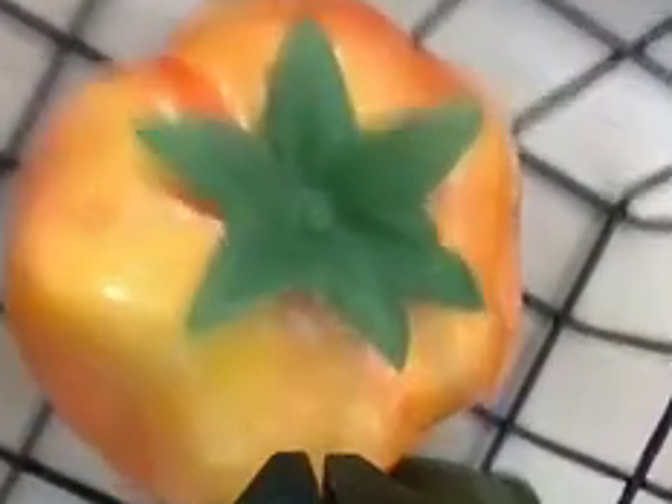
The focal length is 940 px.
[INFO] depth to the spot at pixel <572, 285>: 0.203 metres
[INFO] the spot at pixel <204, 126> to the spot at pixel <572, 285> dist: 0.107 metres
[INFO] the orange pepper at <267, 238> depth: 0.120 metres
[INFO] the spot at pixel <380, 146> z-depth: 0.125 metres
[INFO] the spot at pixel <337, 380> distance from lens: 0.126 metres
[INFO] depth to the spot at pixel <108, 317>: 0.120 metres
